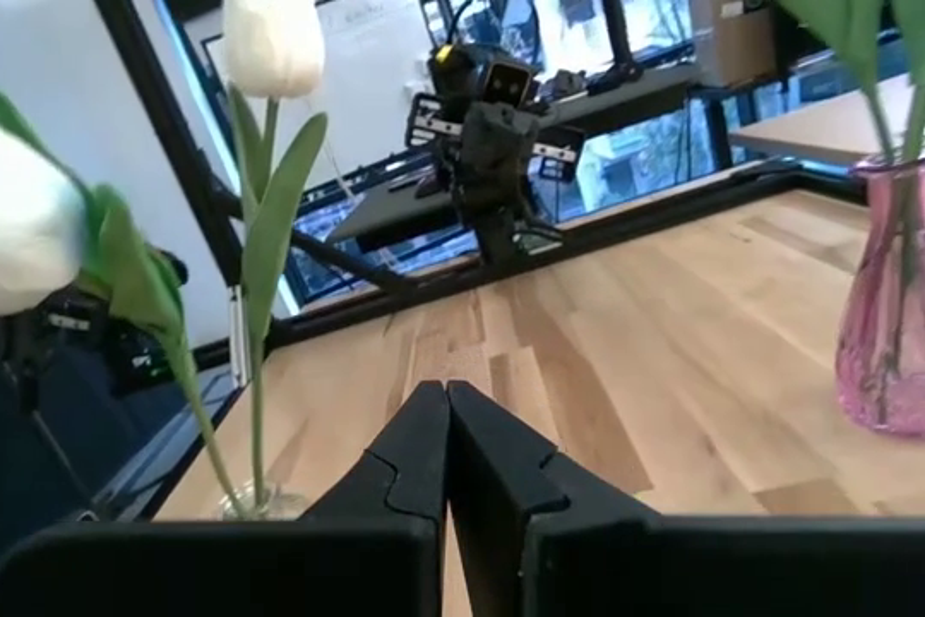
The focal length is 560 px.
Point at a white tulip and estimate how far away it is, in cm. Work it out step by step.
Position in the image: (274, 48)
Endpoints: (225, 49), (324, 49)
Apparent span = 324 - 225 = 99 px
Real span ≈ 3.6 cm
Distance = focal length · real span / apparent span = 560 · 3.6 / 99 = 20.4 cm
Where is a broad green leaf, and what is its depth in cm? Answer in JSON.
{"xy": [271, 230], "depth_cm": 22.2}
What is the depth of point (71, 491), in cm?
244.0
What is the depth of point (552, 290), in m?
0.663
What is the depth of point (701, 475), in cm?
32.2
